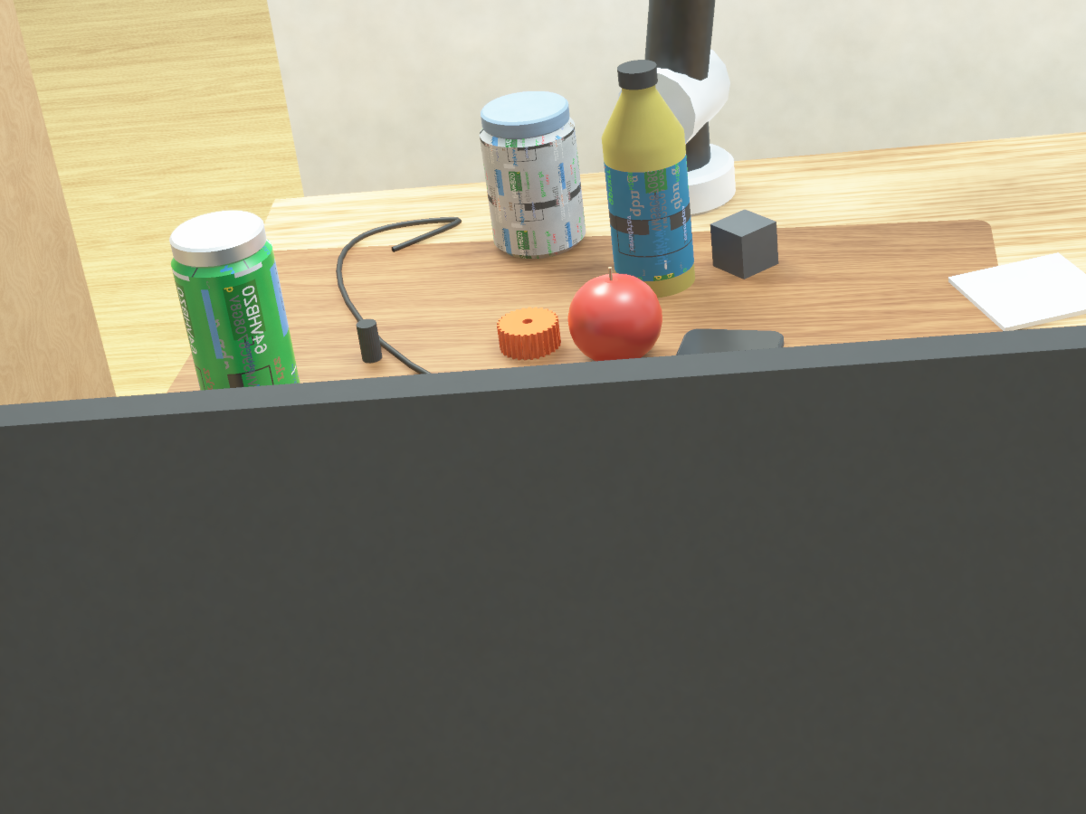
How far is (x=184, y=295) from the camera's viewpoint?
49.93 inches

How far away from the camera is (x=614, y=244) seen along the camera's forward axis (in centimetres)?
143.3

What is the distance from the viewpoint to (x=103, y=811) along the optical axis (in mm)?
921

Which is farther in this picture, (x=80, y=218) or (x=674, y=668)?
(x=80, y=218)

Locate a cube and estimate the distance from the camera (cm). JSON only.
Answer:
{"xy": [744, 243], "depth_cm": 142.9}

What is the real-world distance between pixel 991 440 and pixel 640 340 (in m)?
0.544

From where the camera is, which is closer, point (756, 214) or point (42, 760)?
point (42, 760)

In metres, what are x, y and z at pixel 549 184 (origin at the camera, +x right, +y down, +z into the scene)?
(0.006, -0.182, 1.483)

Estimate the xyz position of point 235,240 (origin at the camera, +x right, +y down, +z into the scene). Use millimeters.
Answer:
(-212, -115, 1250)

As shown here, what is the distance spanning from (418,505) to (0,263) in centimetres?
85.9

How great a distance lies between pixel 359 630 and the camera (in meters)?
0.855

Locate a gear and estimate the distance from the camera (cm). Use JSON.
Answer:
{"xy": [528, 333], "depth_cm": 135.8}

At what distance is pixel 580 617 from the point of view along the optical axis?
84.5cm

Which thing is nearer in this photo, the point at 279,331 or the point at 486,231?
the point at 279,331

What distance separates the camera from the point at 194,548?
836 millimetres

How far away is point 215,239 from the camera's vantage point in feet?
4.117

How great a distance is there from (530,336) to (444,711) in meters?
0.522

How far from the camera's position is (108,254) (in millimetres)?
3199

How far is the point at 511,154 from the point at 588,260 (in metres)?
0.111
